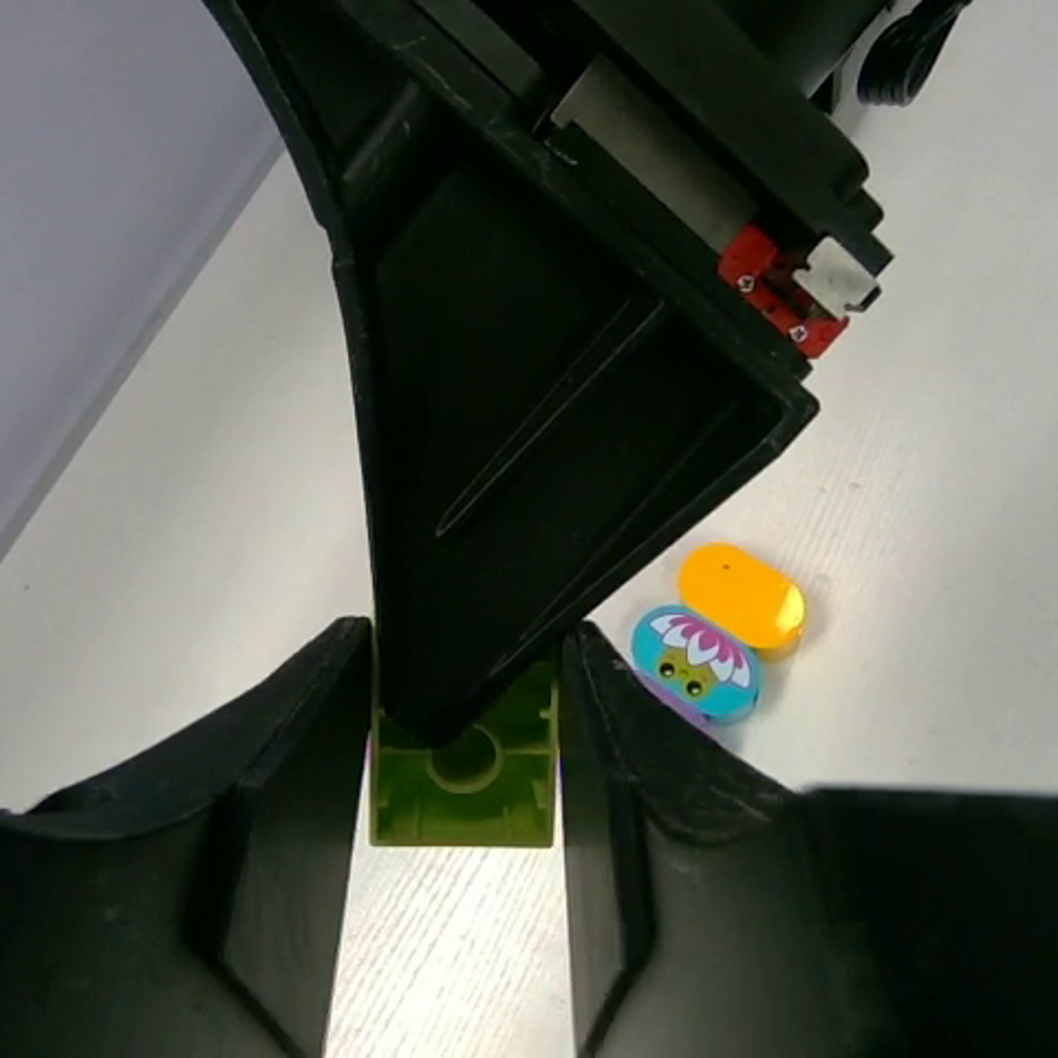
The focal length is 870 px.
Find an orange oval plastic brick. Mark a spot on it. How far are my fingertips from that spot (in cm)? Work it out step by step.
Where the fingertips would meet: pixel (457, 640), depth ≈ 14.9 cm
Orange oval plastic brick: pixel (730, 589), depth ≈ 41.0 cm
Ahead = object depth − fingertip depth = 41.0 − 14.9 = 26.1 cm
Right of the fingertips ≈ 12.0 cm
Down from the fingertips ≈ 0.6 cm
Straight-line distance = √(ahead² + right² + down²) = √(26.1² + 12.0² + 0.6²) = 28.7 cm
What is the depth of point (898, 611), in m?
0.415
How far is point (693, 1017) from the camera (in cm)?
6.0
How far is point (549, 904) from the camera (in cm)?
41.0
